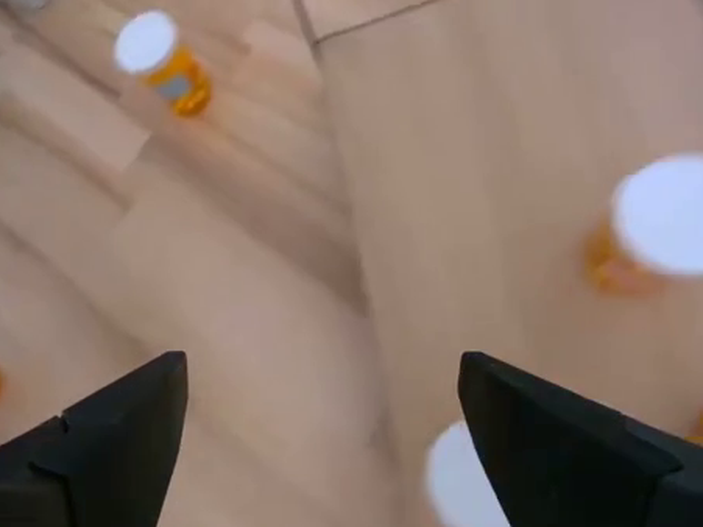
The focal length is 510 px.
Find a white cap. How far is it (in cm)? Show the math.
Pixel: (688, 220)
Edge pixels: (689, 153), (689, 275)
Size in the image = 275 − 153 = 122 px
Actual size ≈ 4.6 cm
Depth = focal length × actual size / size in the image = 510 × 4.6 / 122 = 19.2 cm
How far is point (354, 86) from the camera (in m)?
0.304
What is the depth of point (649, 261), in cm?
18.3
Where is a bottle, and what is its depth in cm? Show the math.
Pixel: (155, 56)
Edge pixels: (125, 27), (209, 94)
Size in the image = √((209 − 125)² + (94 − 27)²) = 107 px
Actual size ≈ 7.3 cm
Depth = focal length × actual size / size in the image = 510 × 7.3 / 107 = 34.8 cm
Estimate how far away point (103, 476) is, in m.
0.067
